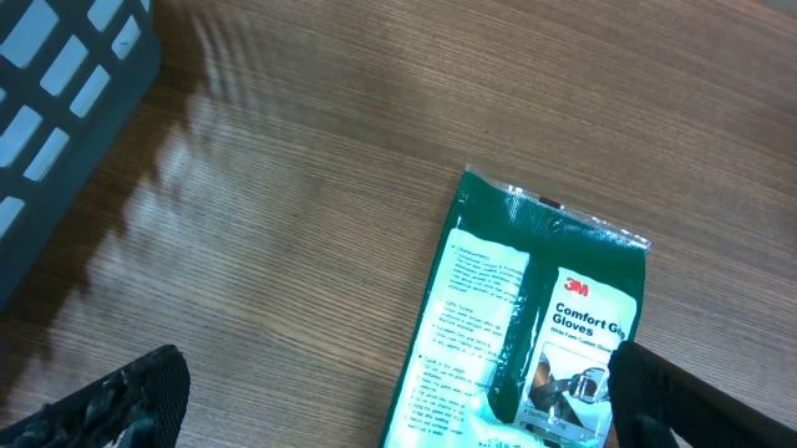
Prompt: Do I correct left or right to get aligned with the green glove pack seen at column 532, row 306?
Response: Right.

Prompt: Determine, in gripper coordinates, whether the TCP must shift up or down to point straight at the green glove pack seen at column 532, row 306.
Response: Down.

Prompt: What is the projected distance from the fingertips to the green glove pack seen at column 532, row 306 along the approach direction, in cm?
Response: 12 cm.

